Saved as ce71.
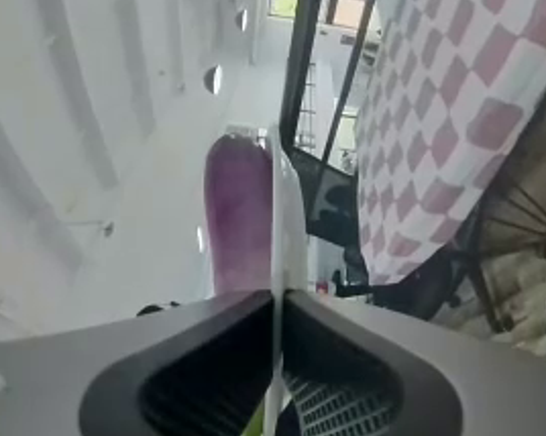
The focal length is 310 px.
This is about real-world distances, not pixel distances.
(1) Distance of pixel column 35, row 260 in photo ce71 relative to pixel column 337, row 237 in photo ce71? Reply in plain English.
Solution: The vector from pixel column 337, row 237 in photo ce71 to pixel column 35, row 260 in photo ce71 has a length of 3.78 m.
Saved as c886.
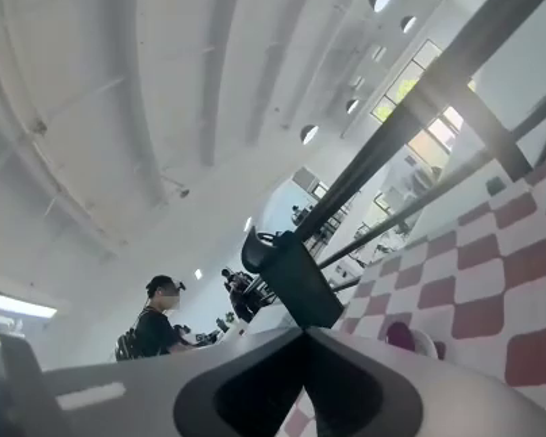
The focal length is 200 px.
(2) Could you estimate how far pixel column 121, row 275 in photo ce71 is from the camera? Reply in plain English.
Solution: Pixel column 121, row 275 in photo ce71 sits 4.40 m from the camera.
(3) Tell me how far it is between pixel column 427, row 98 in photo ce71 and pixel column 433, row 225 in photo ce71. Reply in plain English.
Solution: The distance of pixel column 427, row 98 in photo ce71 from pixel column 433, row 225 in photo ce71 is about 0.27 m.
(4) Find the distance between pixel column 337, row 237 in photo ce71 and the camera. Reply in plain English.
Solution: From where the picture was taken, pixel column 337, row 237 in photo ce71 is about 1.52 m away.
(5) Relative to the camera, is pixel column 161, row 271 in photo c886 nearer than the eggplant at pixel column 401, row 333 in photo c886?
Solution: no
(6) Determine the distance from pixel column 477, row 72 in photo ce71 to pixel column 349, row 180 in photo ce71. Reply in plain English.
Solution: Pixel column 349, row 180 in photo ce71 lies at a distance from pixel column 477, row 72 in photo ce71 of about 0.86 m.
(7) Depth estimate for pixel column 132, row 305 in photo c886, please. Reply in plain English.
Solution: The photo places pixel column 132, row 305 in photo c886 at a depth of 4.24 m.
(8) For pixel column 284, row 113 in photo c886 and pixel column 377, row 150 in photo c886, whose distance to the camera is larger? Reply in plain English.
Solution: Of pixel column 284, row 113 in photo c886 and pixel column 377, row 150 in photo c886, the camera is farther from pixel column 284, row 113 in photo c886.
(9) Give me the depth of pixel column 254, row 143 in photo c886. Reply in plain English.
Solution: From where the picture was taken, pixel column 254, row 143 in photo c886 is about 5.12 m away.
